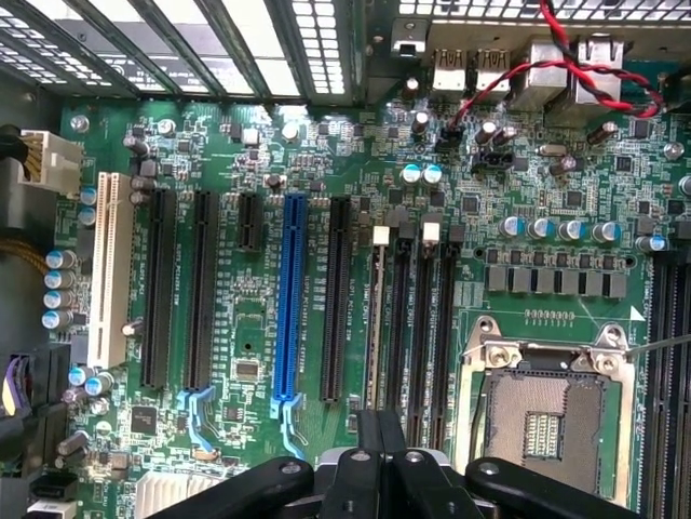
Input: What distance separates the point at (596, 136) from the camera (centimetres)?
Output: around 18.3 centimetres
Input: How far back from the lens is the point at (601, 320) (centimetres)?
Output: around 18.8 centimetres
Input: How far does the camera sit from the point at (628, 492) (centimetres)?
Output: around 18.7 centimetres
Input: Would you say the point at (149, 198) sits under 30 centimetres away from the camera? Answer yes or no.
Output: yes
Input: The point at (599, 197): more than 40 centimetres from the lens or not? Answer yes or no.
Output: no
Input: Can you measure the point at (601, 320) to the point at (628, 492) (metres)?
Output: around 0.077 metres
